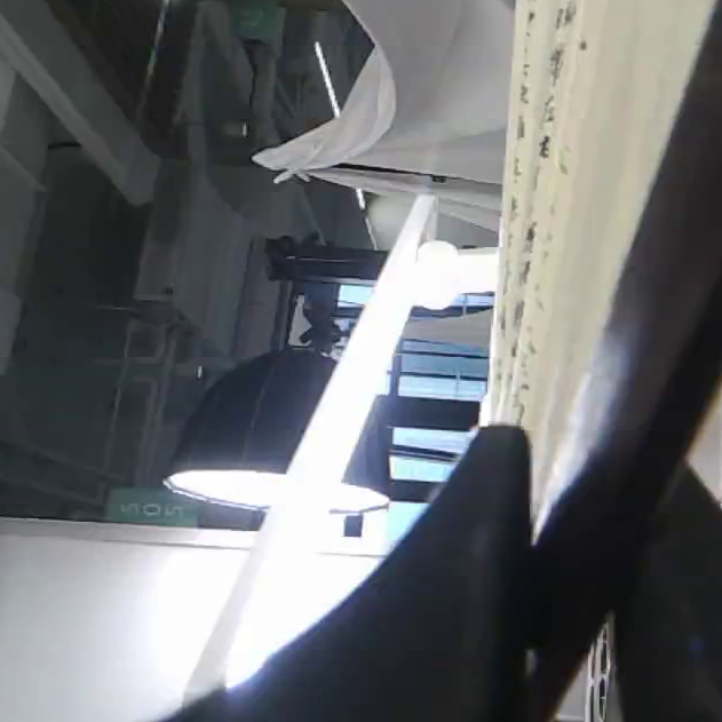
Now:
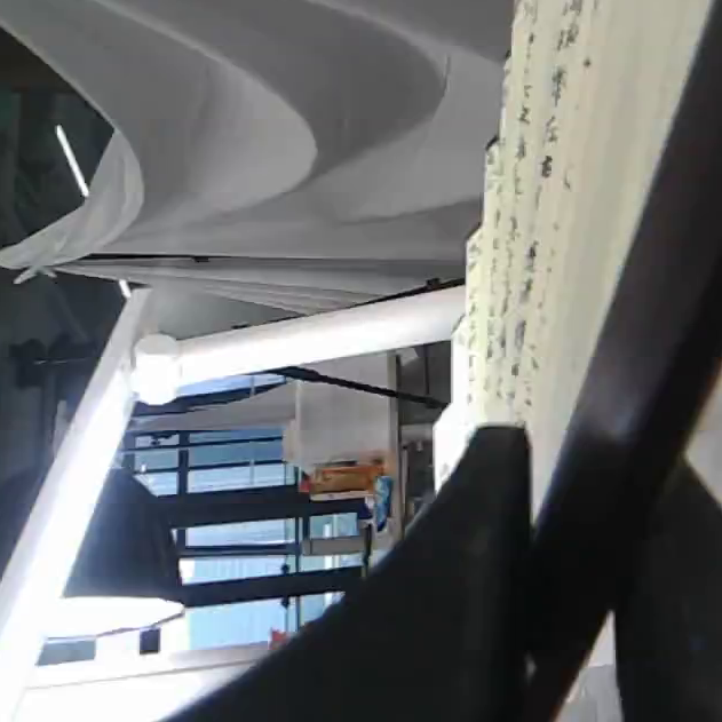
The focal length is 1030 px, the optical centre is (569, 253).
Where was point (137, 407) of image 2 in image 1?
[414, 311]
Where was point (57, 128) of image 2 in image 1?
[316, 44]
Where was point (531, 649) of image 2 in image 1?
on the gripper
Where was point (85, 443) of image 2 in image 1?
[370, 340]
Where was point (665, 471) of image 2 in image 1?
on the gripper
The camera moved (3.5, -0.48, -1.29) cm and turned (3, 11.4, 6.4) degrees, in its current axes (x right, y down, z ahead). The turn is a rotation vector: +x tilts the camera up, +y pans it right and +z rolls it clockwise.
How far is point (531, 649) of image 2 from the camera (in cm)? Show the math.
Match in image 1: it moves with the camera, so can't triangulate
Depth by eye ~ 9.9 cm
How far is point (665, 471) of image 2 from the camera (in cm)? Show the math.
Match in image 1: it moves with the camera, so can't triangulate
Depth by eye ~ 8.7 cm
